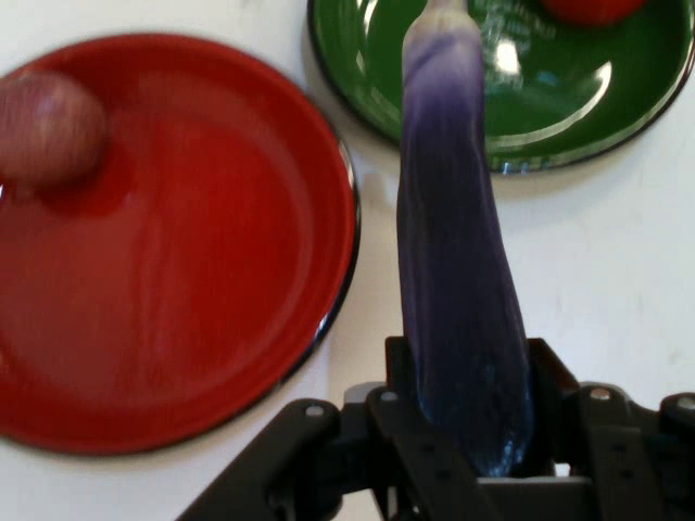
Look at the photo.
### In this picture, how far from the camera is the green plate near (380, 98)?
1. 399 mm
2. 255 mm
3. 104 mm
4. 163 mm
1. 399 mm

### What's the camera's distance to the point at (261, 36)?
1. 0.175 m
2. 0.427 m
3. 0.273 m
2. 0.427 m

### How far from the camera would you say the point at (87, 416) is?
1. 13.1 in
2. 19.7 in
1. 13.1 in

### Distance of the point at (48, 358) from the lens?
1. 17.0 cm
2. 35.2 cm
2. 35.2 cm

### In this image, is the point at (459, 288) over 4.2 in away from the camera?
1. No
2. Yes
2. Yes

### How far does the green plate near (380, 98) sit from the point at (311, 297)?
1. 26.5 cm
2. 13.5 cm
2. 13.5 cm

